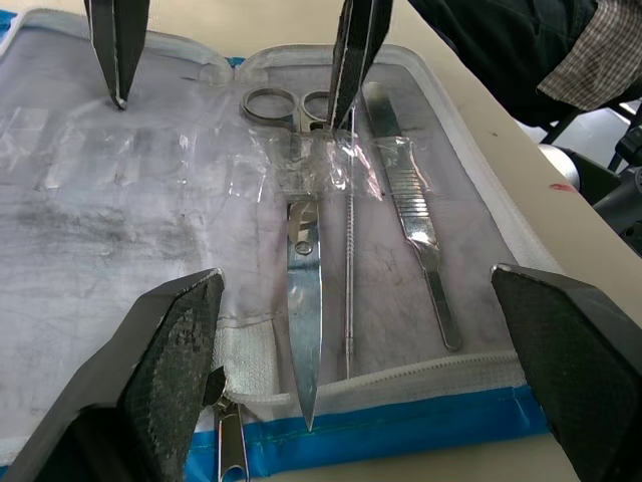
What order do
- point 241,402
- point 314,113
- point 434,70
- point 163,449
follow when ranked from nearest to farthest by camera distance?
point 163,449 < point 241,402 < point 314,113 < point 434,70

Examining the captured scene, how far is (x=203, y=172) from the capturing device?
0.120 m

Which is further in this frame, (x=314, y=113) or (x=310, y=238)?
(x=314, y=113)

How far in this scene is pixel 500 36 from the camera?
0.634m

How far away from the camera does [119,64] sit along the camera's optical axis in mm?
121

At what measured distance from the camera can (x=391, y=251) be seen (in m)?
0.110

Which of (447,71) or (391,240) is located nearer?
(391,240)

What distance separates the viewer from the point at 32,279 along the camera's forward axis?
0.092 meters

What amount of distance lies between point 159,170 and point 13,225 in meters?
0.040

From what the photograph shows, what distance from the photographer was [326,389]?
0.084m

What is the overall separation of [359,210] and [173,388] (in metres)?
0.073

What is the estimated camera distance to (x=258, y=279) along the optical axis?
100 millimetres

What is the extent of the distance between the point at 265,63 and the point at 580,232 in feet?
0.455

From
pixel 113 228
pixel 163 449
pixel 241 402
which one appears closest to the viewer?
pixel 163 449

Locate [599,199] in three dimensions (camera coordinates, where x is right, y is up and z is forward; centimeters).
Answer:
(20.2, 2.9, 28.2)

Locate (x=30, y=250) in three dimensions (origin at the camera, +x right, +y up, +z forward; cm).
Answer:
(-7.2, -0.3, 9.6)

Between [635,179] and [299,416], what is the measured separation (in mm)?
281

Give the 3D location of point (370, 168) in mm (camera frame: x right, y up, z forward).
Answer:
(16, 23, 131)

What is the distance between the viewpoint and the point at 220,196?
11.5 cm

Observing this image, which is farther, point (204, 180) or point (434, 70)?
point (434, 70)

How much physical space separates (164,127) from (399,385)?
0.359 feet

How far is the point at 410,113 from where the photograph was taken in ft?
0.505

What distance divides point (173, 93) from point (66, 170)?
5.2 centimetres
